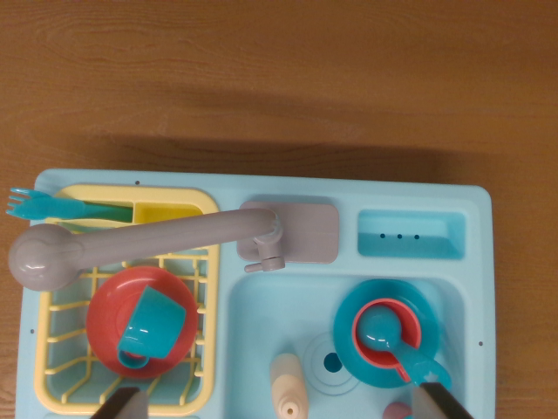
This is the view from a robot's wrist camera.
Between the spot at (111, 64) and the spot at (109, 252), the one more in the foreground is the spot at (109, 252).
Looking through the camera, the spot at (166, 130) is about 56.0 cm away.
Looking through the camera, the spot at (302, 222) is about 43.4 cm away.
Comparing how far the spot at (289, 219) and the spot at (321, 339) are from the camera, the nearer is the spot at (289, 219).
